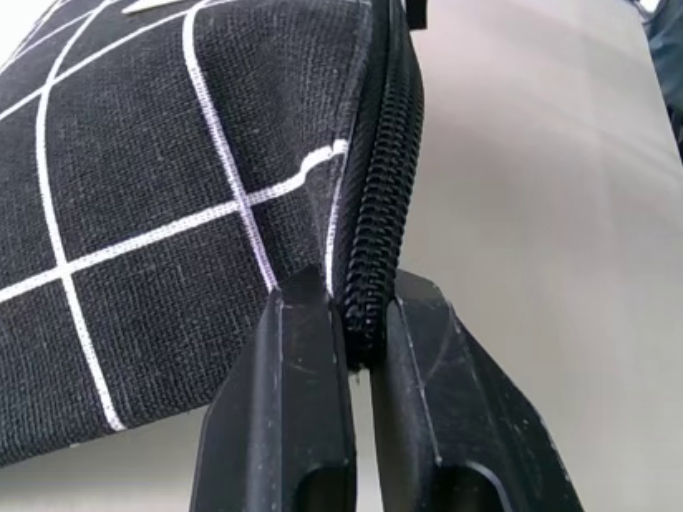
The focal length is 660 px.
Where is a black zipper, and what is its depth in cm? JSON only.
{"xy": [383, 153], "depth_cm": 10.0}
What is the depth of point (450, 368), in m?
0.071
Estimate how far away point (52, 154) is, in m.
0.148
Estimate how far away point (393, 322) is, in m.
0.080
